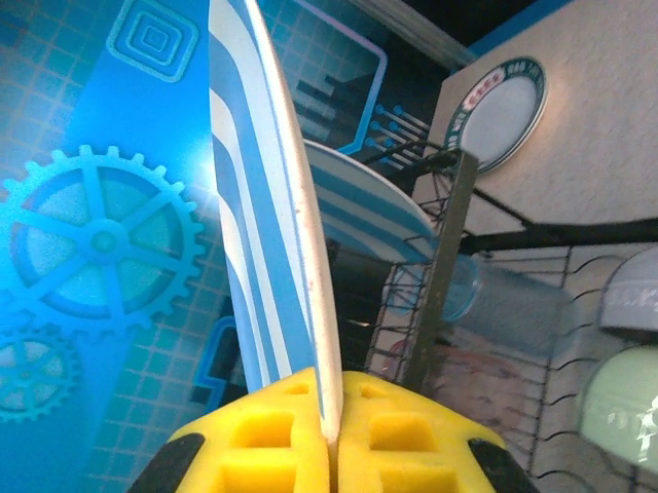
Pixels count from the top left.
| depth at the surface at column 496, row 385 | 432 mm |
| depth reading for the surface at column 571, row 469 | 364 mm |
| sensor-to-surface at column 254, row 141 distance | 129 mm |
| the surface at column 512, row 159 camera range | 602 mm |
| the surface at column 370, row 283 z-depth | 768 mm |
| viewer distance to the surface at column 370, row 62 | 794 mm |
